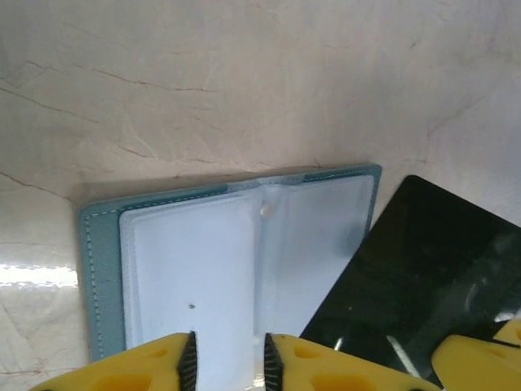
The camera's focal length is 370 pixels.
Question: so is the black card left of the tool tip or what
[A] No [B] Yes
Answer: A

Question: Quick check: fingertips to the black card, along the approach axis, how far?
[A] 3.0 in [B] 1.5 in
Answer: B

